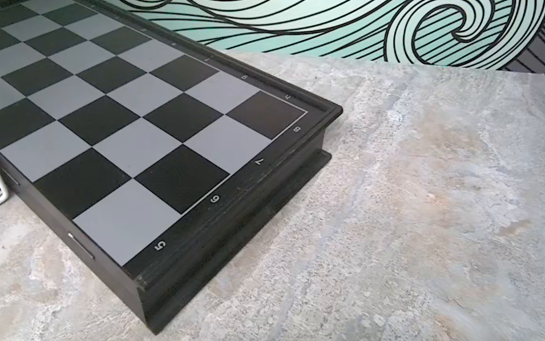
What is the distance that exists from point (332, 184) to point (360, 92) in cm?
14.1

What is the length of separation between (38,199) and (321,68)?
1.016 ft

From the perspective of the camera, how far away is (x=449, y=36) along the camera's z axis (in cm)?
44.6

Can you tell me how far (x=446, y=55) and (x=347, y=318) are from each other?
1.119ft

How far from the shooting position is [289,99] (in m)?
0.294

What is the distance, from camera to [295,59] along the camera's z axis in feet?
1.447

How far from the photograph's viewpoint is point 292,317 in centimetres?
21.1

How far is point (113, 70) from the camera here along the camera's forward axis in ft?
1.005

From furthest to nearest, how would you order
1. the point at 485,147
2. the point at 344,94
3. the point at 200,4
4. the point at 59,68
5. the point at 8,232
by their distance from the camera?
the point at 200,4 > the point at 344,94 > the point at 485,147 > the point at 59,68 > the point at 8,232

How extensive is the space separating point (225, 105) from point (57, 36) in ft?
0.649

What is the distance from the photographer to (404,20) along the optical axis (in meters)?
0.437

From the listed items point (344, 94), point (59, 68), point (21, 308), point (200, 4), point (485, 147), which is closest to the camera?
point (21, 308)

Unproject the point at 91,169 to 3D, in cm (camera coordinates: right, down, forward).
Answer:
(-11.1, 0.0, 22.0)

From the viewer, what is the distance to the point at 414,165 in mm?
317

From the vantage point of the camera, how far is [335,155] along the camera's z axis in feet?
1.039

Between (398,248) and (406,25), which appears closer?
(398,248)

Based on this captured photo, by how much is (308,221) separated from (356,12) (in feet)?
0.855

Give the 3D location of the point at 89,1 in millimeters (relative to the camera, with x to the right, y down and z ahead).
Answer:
(-203, -172, 408)

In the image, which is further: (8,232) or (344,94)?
(344,94)

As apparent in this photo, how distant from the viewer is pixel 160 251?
184 mm

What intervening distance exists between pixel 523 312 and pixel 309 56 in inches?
12.02

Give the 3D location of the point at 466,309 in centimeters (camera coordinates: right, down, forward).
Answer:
(10.6, 7.3, 22.9)

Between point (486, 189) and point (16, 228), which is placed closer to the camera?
point (16, 228)
